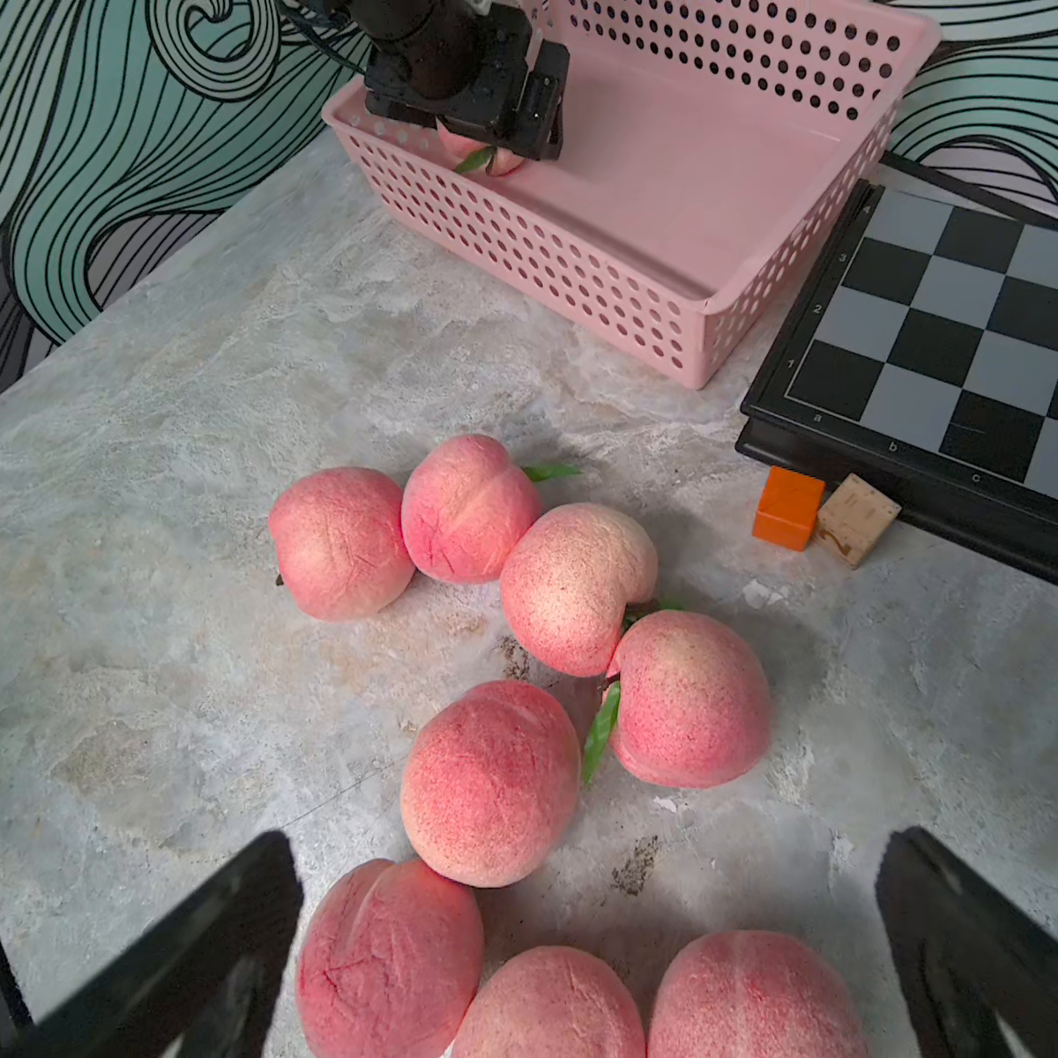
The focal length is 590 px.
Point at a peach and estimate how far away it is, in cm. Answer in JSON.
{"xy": [488, 799], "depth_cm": 23.0}
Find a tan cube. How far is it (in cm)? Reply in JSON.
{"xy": [859, 512], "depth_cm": 30.3}
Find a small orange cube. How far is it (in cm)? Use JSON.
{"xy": [788, 504], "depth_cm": 31.1}
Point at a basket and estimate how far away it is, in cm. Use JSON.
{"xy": [730, 104], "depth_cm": 46.2}
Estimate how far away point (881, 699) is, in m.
0.294
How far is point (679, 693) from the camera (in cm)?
23.9
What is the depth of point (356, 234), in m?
0.488
